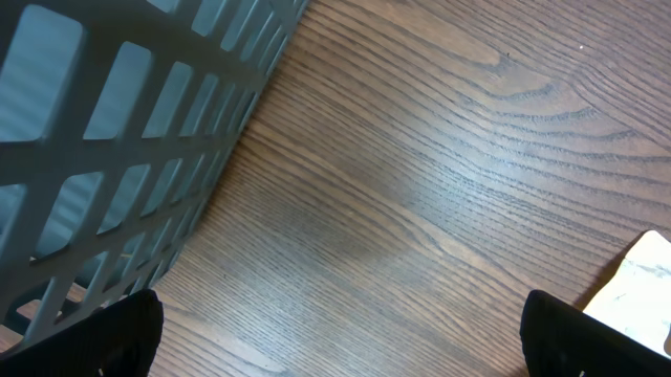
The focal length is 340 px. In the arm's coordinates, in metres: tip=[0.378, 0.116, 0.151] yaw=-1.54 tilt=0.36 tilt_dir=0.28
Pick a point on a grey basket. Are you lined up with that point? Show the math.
Grey basket: pixel (85, 115)
Going straight down, the gripper lands at: (356, 212)
Error right in the picture ≈ -0.057 m
Error up in the picture ≈ 0.052 m
Picture right, in the arm's axes = (cos(yaw), sin(yaw)) = (cos(-1.54), sin(-1.54)) = (0.031, -1.000)
Picture up, in the arm's axes = (-sin(yaw), cos(yaw)) = (1.000, 0.031)
Move = error right · picture right + error up · picture up = -0.057 · (0.031, -1.000) + 0.052 · (1.000, 0.031) = (0.050, 0.059) m
Goal = tip + move = (0.378, 0.116) + (0.050, 0.059) = (0.428, 0.175) m
Distance to move = √(0.050² + 0.059²) = 0.077 m
Lined up (within 0.02 m)? 0.077 ≥ 0.02, so no
